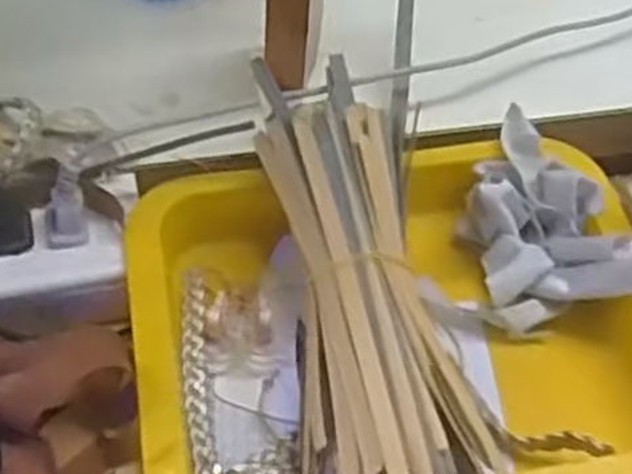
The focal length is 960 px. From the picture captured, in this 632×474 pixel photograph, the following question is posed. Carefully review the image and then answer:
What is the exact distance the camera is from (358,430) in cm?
40.0

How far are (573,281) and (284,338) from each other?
0.486 feet

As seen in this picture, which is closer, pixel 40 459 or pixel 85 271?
pixel 40 459

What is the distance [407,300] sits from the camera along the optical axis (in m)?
0.437

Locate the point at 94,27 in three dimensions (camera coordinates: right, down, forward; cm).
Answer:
(-14.2, -13.4, 60.5)

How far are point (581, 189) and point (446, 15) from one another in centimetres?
16.2

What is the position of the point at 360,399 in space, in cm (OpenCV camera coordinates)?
(1.9, 6.7, 40.6)

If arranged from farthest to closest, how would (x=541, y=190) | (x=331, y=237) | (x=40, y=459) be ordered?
(x=541, y=190), (x=331, y=237), (x=40, y=459)

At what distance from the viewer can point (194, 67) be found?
1.842 feet

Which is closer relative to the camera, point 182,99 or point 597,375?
point 597,375

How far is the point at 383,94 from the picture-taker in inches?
21.01

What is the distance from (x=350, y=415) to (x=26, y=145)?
0.217 meters

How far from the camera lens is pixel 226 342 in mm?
481

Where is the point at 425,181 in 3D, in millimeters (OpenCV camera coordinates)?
(60, -31, 525)

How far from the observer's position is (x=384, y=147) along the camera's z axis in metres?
0.468

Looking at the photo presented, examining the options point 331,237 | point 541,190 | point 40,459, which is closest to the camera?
point 40,459

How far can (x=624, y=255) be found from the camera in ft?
1.549

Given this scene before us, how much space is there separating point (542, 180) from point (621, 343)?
91 millimetres

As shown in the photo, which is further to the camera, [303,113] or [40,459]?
[303,113]

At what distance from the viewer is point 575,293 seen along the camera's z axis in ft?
1.592

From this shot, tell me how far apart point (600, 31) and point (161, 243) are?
0.316 m

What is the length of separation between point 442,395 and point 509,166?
14.9 centimetres

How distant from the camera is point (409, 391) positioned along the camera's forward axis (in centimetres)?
40.7
